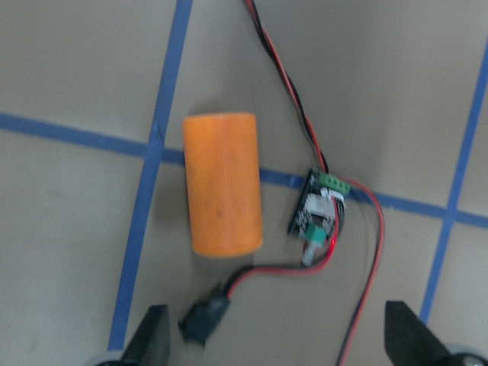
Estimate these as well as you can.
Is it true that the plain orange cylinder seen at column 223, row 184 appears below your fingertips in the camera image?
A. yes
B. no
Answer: B. no
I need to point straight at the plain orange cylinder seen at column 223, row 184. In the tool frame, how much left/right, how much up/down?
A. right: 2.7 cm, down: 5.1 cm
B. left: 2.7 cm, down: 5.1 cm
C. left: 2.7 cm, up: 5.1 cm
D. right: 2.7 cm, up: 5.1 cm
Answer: C. left: 2.7 cm, up: 5.1 cm
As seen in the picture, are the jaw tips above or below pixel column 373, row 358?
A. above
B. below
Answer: A. above
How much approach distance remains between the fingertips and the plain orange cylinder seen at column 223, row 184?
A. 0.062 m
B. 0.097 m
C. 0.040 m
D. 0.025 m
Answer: A. 0.062 m
